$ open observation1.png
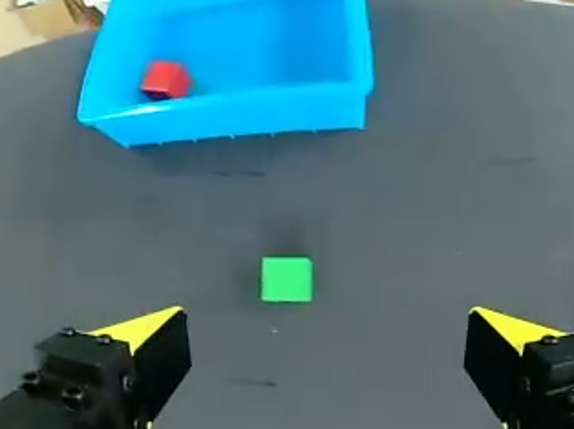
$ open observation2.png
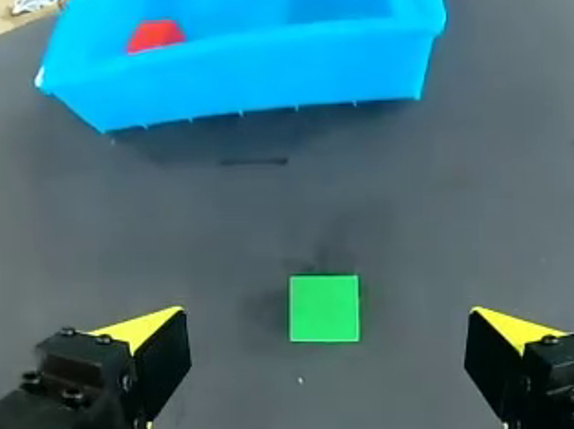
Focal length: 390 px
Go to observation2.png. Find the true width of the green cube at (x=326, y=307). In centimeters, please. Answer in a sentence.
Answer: The green cube at (x=326, y=307) has a width of 3.1 centimetres.
